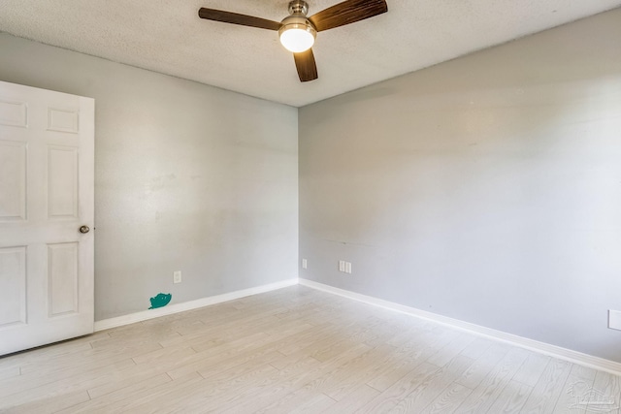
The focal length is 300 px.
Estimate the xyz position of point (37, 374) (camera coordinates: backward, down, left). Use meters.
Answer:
(-2.02, 1.11, 1.81)

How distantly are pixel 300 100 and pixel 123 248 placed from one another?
261 cm

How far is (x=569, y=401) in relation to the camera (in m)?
1.77

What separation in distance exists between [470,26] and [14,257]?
377cm

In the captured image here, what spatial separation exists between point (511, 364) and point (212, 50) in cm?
336

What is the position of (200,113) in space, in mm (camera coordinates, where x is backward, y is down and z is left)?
(-3309, -1011, 1196)

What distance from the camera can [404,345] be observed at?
2455 millimetres

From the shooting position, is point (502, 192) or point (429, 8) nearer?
point (429, 8)

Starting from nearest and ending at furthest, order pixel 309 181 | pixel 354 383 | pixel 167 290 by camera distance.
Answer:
pixel 354 383 → pixel 167 290 → pixel 309 181

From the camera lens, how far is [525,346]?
238cm

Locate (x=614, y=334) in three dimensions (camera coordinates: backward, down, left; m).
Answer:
(-2.04, 0.85, -2.04)

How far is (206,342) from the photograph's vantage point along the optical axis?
98.0 inches

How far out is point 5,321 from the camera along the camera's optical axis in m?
2.22

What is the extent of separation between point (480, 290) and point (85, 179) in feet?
11.4

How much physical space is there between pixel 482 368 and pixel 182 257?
283 cm

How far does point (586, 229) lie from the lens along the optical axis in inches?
84.3

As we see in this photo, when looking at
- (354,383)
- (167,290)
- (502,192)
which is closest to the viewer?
(354,383)

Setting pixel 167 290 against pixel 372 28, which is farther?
pixel 167 290

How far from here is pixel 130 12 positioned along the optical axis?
2064mm

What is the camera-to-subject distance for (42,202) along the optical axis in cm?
236

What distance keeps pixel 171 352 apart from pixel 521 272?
2797 millimetres

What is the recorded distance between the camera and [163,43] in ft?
8.05

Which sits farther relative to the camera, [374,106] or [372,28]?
[374,106]
